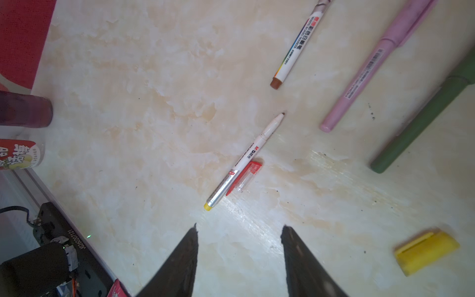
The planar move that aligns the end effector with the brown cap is 38 millimeters to the right and 62 millimeters up.
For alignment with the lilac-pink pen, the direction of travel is right.
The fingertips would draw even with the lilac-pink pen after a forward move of 91 millimeters.
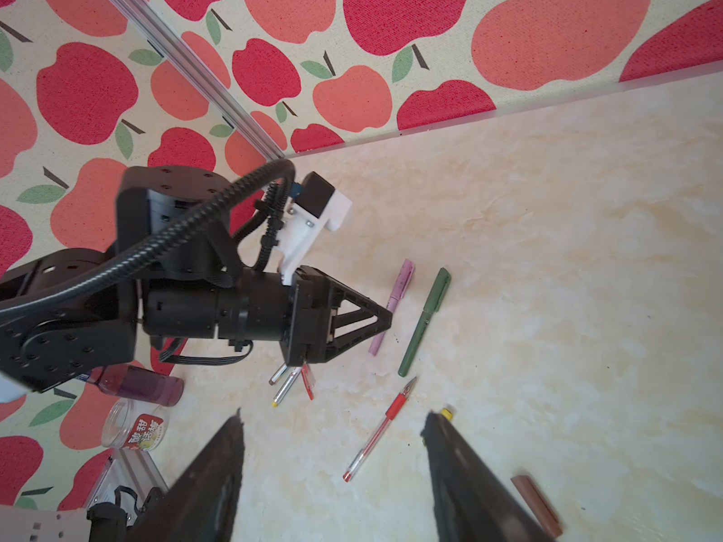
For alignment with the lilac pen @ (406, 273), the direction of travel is right.
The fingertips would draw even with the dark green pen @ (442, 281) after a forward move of 272 millimeters.
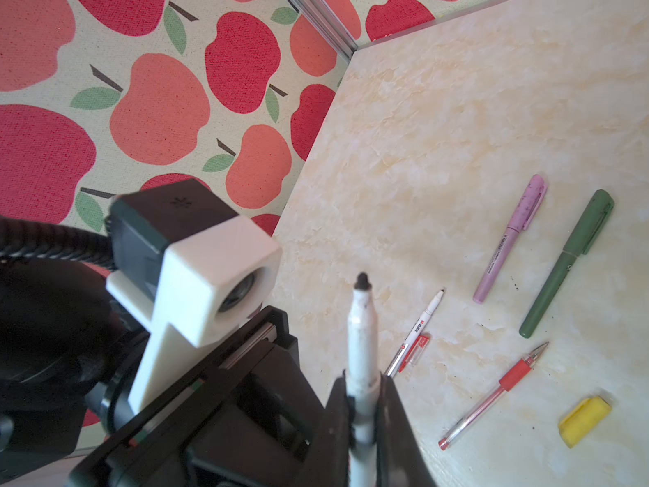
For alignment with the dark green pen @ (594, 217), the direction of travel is right.
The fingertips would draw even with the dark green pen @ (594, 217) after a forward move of 156 millimeters.
